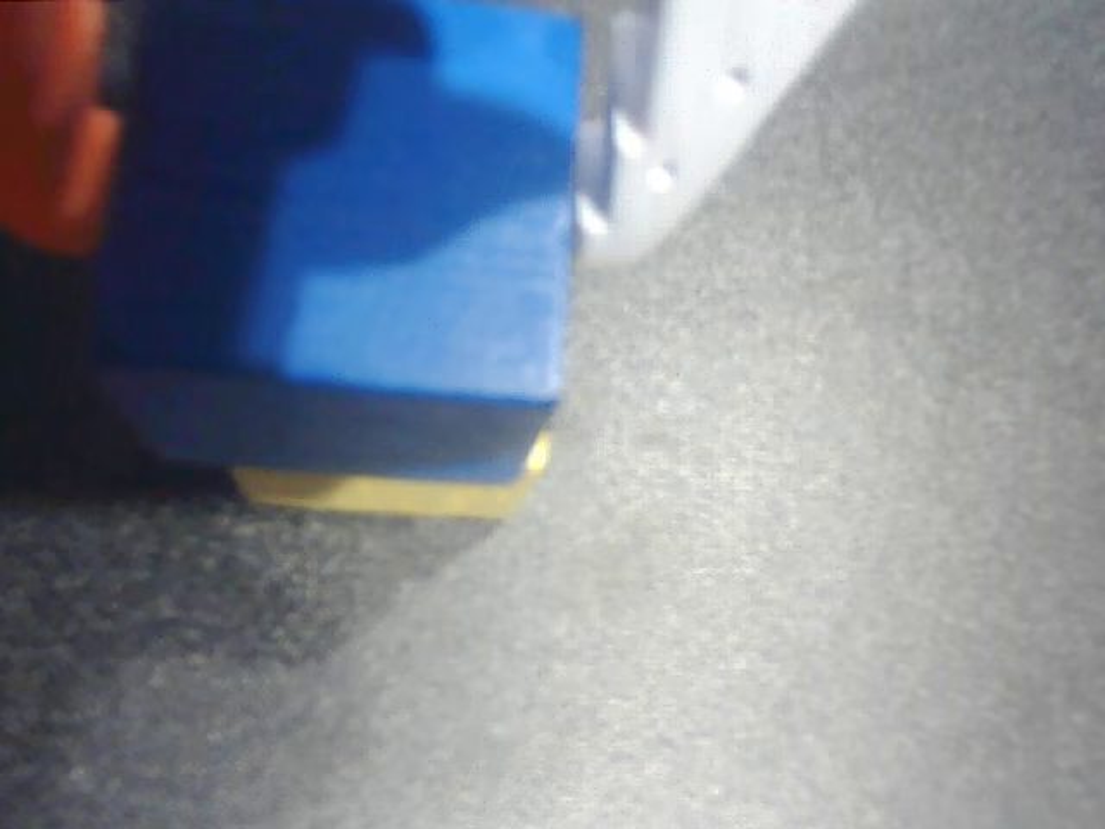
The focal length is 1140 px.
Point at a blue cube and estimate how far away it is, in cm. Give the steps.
Location: (344, 225)
Endpoints: (107, 229), (570, 269)
Size in pixels = sqrt((570 - 107)^2 + (269 - 229)^2) = 465 px
Real size ≈ 3.1 cm
Distance from the camera = focal length * real size / size in pixels = 1140 * 3.1 / 465 = 7.6 cm
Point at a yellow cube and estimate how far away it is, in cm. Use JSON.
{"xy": [396, 491], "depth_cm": 11.4}
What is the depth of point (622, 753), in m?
0.127
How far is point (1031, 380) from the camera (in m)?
0.146
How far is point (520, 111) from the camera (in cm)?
7.9
